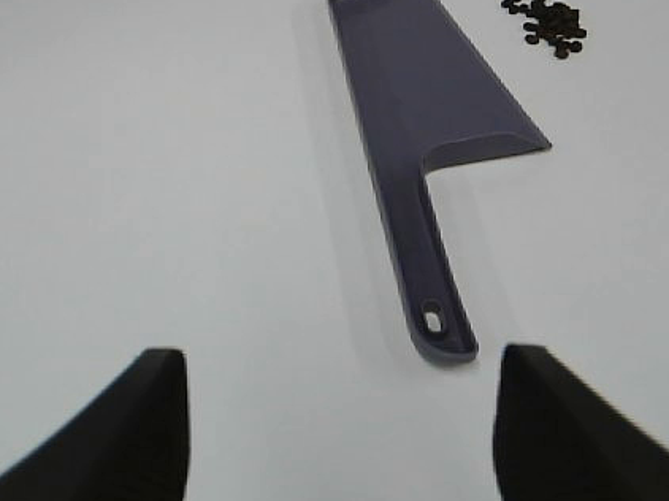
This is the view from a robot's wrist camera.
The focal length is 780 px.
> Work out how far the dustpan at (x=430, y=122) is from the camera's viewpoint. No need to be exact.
I'd estimate 52 cm.
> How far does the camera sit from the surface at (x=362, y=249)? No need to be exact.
Approximately 46 cm.
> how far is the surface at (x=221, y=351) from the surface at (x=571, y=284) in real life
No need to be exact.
I get 20 cm.
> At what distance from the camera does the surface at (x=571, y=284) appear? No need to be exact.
Roughly 44 cm from the viewpoint.
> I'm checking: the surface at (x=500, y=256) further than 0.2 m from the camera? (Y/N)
Y.
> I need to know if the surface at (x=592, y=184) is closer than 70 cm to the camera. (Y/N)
Y.
